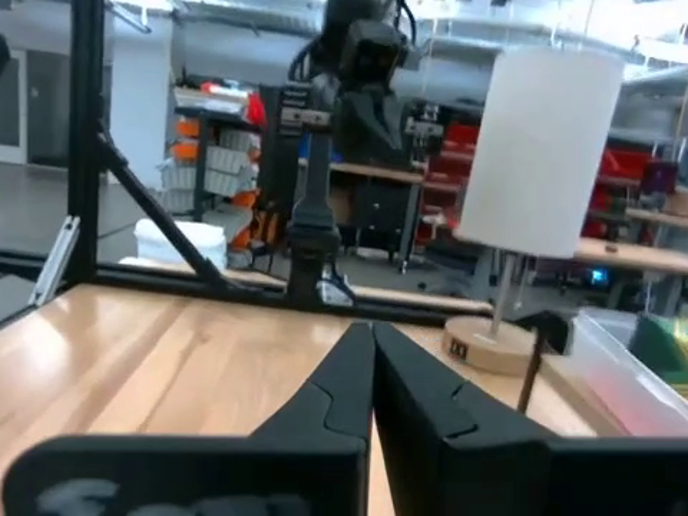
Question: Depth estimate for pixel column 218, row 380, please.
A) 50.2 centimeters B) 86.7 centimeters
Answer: A

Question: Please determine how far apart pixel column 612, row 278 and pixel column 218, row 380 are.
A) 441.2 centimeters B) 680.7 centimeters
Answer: A

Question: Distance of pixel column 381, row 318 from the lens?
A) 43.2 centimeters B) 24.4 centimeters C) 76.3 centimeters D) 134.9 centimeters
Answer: C

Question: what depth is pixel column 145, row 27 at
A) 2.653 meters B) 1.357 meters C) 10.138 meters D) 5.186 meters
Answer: D

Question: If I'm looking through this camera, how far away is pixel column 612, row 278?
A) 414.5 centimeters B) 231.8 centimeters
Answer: A

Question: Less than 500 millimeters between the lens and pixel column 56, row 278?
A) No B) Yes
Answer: A

